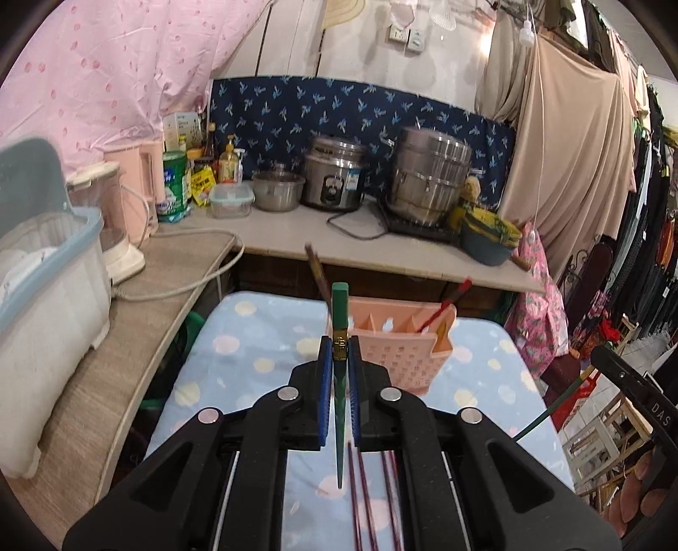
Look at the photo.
- What is the depth value of the spot at pixel (x=506, y=293) (centimeters)? Digits only.
= 90.4
- Depth reading at the spot at pixel (x=479, y=368) (centimeters)? Digits only.
= 44.5
- how far away is the spot at pixel (x=285, y=247) from the camera in this shot
(Unit: centimeters) Digits only.
= 65.5
- the spot at pixel (x=303, y=455) or the spot at pixel (x=190, y=129) nearer to camera
= spot at pixel (x=303, y=455)
- What's the spatial distance between the spot at pixel (x=392, y=315) and the spot at pixel (x=303, y=455) (centimeters)? Digits only.
= 23.0
- At what distance from the camera does the spot at pixel (x=455, y=470) appear (centimeters)? Digits only.
= 5.1
- Please give distance of the spot at pixel (x=455, y=470) from the spot at pixel (x=479, y=368). (Unit: centimeters) Digits only.
= 48.4
